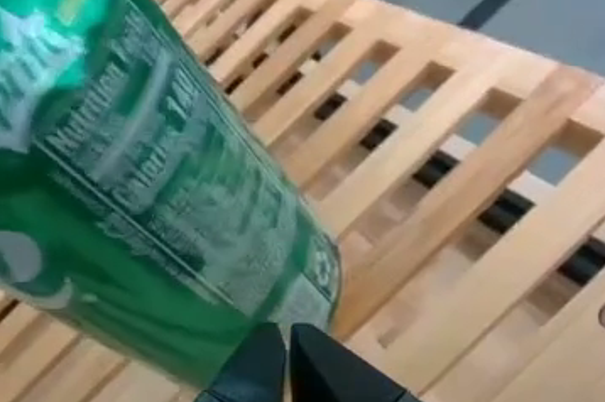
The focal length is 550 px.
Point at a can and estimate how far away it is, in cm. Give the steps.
Position in the image: (71, 211)
Opposite edges: (10, 291), (162, 10)
Size in the image = √((162 − 10)² + (291 − 10)²) = 319 px
True size ≈ 5.8 cm
Depth = focal length × true size ÷ size in the image = 550 × 5.8 ÷ 319 = 10.0 cm
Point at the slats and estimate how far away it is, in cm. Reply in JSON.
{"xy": [468, 211], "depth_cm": 15.7}
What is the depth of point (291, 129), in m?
0.212
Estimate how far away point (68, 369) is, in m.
0.215
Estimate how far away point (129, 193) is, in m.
0.096
